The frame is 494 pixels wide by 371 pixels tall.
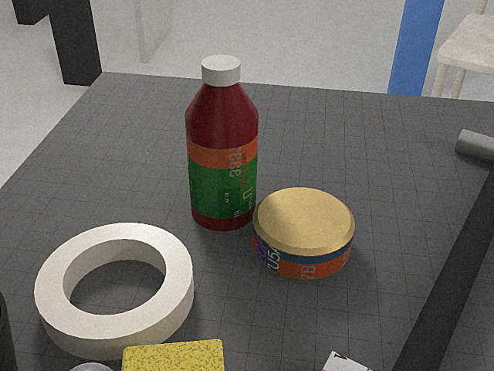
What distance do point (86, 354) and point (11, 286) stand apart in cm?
10.0

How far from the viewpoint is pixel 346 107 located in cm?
63.6

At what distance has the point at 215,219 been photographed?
1.447 ft

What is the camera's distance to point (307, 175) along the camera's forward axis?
0.52 m

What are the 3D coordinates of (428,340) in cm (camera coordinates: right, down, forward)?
(12.0, 10.2, 33.1)

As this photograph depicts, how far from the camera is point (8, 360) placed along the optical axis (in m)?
0.29

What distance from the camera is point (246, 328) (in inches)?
14.44

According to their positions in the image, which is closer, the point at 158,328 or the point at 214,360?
the point at 214,360

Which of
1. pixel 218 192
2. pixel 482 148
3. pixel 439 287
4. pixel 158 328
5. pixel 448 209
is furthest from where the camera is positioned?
pixel 482 148

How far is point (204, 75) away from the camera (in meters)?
0.38

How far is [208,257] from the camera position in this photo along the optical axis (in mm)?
423

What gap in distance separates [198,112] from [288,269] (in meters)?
0.14

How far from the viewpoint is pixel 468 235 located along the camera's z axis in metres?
0.41

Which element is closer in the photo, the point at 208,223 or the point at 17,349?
the point at 17,349

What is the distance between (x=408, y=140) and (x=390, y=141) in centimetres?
2.2

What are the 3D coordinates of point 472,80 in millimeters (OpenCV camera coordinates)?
(1015, -472, 2256)

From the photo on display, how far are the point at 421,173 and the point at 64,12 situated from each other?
1825mm
